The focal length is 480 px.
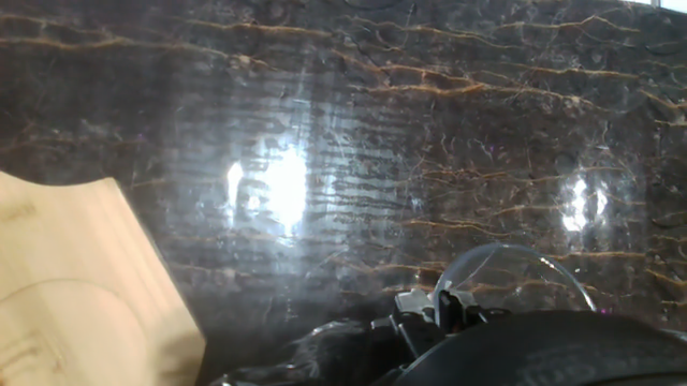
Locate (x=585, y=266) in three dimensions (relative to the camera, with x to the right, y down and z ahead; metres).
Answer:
(0.180, 0.054, 0.373)

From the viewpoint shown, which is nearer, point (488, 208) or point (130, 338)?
point (130, 338)

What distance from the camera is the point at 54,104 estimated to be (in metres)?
0.310

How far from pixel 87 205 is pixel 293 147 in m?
0.134

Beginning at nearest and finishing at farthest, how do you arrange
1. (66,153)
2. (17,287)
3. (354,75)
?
(17,287) < (66,153) < (354,75)

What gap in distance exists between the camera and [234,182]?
327mm

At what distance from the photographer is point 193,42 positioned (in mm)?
333

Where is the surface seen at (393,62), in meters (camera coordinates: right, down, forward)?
(0.032, -0.099, 0.361)

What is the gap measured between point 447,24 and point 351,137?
0.119m

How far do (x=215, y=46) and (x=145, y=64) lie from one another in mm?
47

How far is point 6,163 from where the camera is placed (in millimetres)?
300

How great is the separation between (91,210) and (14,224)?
0.140 feet

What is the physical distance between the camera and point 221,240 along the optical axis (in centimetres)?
32.1

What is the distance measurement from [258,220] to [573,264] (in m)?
0.239

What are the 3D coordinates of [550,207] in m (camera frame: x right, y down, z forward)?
(0.153, 0.009, 0.373)

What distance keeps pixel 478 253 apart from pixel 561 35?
193 mm

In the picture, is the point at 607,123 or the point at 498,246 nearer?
the point at 498,246

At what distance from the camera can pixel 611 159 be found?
389 mm

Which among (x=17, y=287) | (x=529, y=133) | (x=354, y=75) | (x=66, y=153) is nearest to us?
(x=17, y=287)

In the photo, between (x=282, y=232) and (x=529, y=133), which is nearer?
(x=282, y=232)

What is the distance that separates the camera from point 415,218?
0.350 meters

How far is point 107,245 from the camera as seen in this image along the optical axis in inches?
11.85

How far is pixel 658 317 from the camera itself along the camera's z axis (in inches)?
15.00
